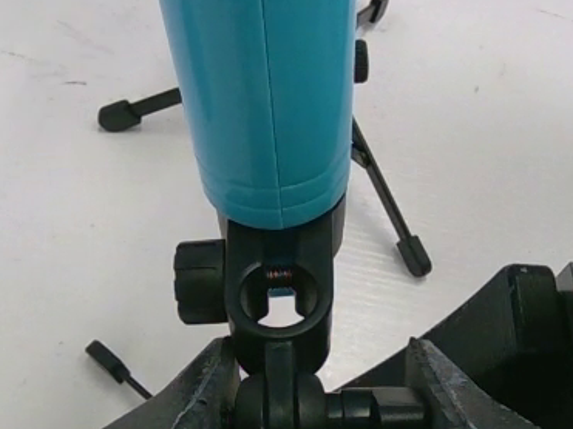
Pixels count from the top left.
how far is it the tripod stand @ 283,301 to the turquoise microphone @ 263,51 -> approx 6cm
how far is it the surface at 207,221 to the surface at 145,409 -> approx 26cm
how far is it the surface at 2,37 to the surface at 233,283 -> approx 35cm
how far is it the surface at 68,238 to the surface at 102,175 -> approx 4cm
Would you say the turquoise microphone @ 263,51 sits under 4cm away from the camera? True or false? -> false
